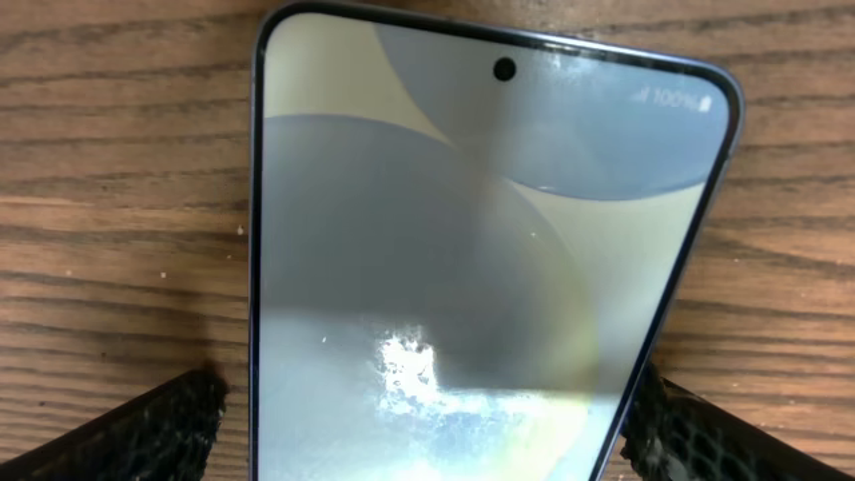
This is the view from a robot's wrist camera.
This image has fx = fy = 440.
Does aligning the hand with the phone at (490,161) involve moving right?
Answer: yes
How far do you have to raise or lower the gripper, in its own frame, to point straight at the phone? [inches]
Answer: 2.1 in up
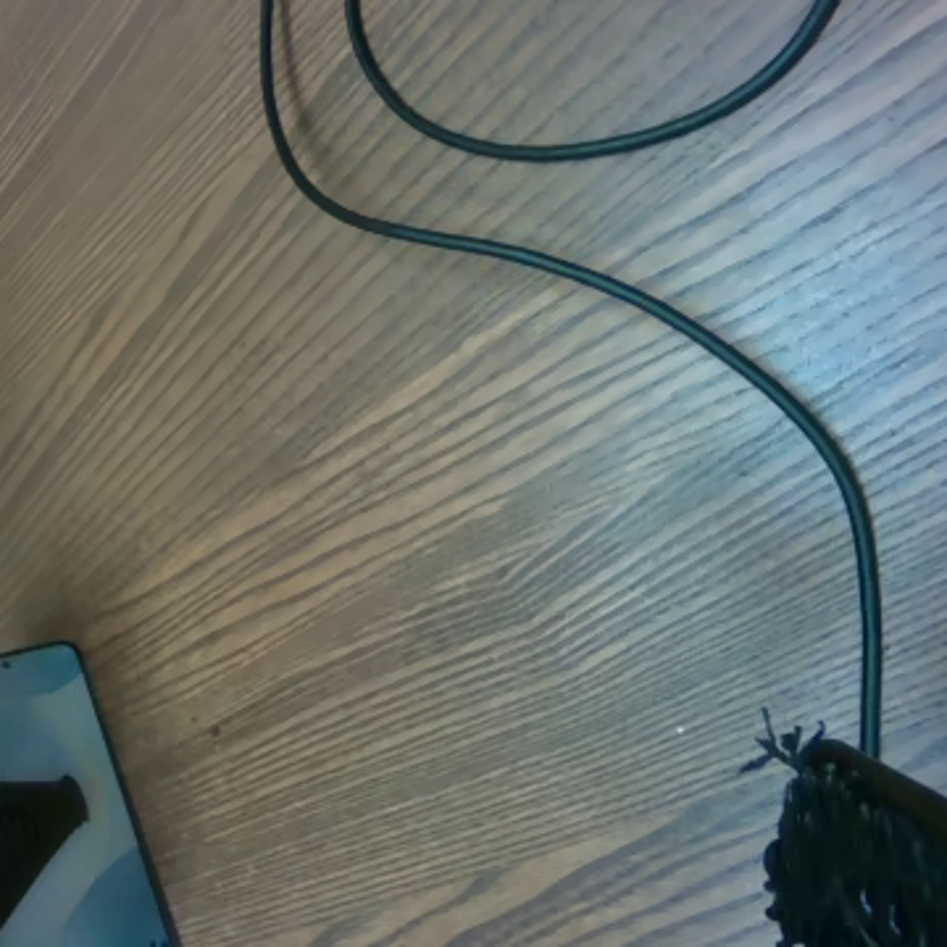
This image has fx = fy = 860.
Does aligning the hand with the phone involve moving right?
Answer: no
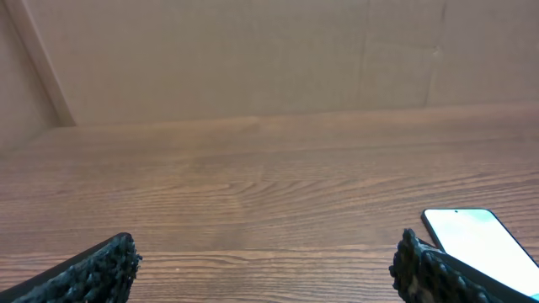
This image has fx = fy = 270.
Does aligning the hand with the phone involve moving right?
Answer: yes
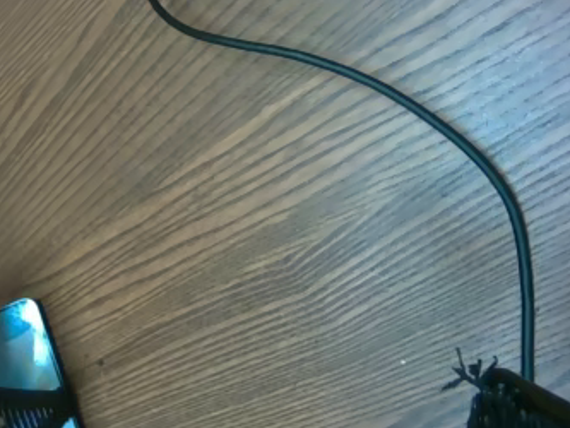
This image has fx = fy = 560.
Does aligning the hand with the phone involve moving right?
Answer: no
